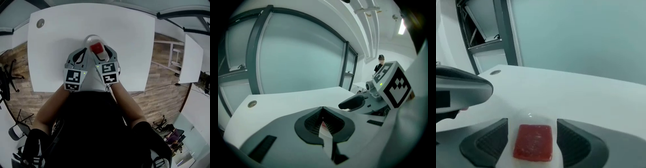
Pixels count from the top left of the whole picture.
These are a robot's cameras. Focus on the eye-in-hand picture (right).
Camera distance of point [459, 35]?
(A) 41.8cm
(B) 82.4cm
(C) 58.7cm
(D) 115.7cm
B

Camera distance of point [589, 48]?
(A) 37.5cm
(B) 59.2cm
B

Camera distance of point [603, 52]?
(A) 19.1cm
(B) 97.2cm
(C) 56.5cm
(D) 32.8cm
C

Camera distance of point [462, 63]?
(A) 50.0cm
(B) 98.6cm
B

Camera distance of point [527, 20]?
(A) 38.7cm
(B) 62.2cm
B

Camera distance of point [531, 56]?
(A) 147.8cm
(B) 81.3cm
B

